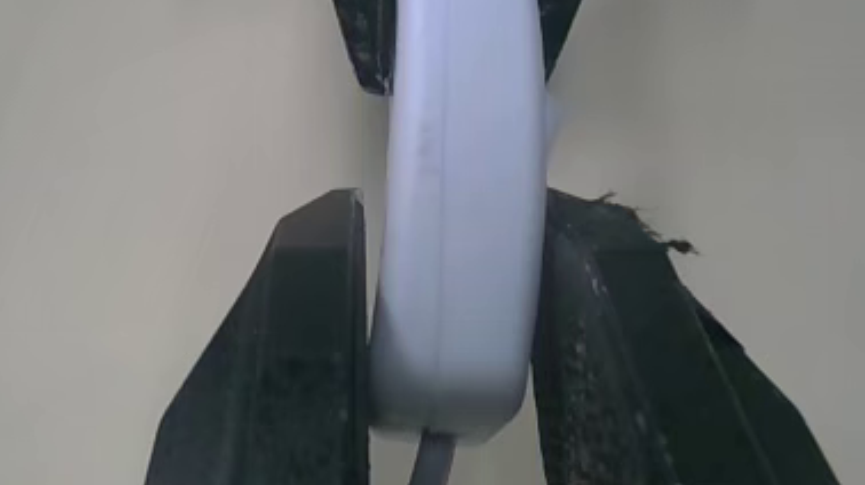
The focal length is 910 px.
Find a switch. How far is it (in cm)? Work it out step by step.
Location: (447, 204)
Edges: (387, 156), (545, 166)
Span in the image = sqrt((545 - 387)**2 + (166 - 156)**2) = 158 px
Real span ~ 1.4 cm
Depth = focal length * real span / span in the image = 910 * 1.4 / 158 = 8.1 cm
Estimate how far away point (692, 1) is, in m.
0.163
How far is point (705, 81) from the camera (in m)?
0.155
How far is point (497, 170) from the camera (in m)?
0.078
